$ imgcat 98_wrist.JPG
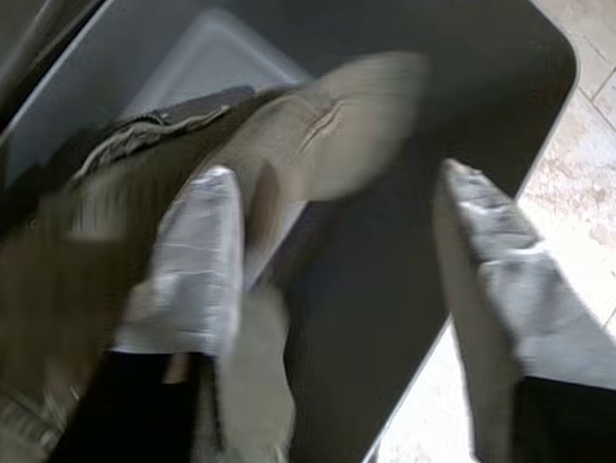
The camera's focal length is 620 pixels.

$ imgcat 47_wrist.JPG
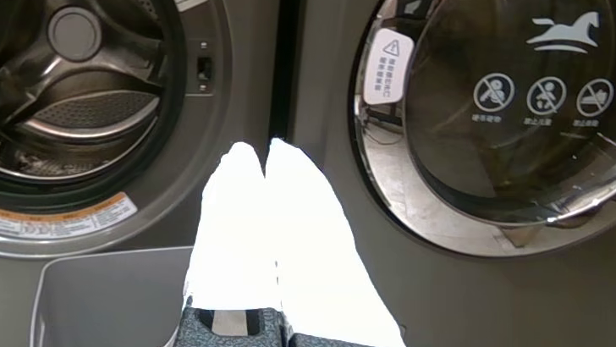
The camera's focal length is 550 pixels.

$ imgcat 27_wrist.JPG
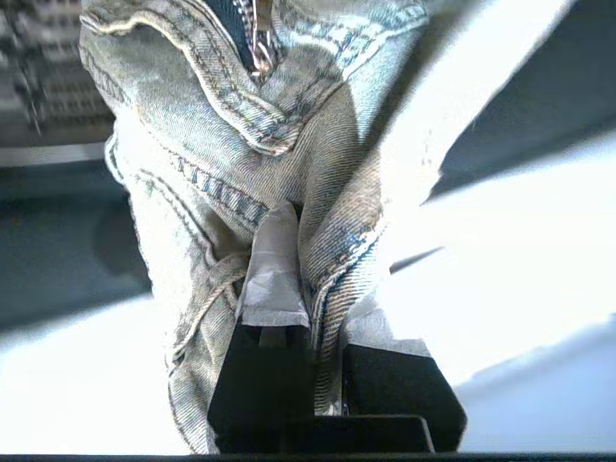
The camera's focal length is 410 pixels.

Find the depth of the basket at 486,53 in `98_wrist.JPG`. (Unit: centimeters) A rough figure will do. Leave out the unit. 46
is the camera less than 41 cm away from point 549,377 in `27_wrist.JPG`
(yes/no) No
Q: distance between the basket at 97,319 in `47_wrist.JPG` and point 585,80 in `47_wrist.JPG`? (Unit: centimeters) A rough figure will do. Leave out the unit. 80
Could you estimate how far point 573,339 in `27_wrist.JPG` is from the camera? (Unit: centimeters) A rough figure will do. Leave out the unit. 58
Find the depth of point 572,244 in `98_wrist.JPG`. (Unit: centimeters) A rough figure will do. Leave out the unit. 77
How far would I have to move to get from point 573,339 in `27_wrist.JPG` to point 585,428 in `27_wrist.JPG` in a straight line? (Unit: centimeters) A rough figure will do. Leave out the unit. 15
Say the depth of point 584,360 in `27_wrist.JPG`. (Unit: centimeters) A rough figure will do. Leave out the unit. 55
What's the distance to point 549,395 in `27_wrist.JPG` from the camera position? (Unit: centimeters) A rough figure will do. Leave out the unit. 52
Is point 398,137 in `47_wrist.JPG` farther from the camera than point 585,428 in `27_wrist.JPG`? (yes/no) Yes
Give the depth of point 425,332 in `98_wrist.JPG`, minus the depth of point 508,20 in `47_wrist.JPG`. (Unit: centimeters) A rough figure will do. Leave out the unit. -39
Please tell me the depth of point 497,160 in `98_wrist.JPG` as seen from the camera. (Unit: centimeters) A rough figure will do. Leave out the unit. 42
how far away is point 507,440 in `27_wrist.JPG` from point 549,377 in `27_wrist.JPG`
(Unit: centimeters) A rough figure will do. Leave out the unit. 12
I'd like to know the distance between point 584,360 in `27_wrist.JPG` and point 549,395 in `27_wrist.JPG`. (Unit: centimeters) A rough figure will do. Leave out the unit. 8
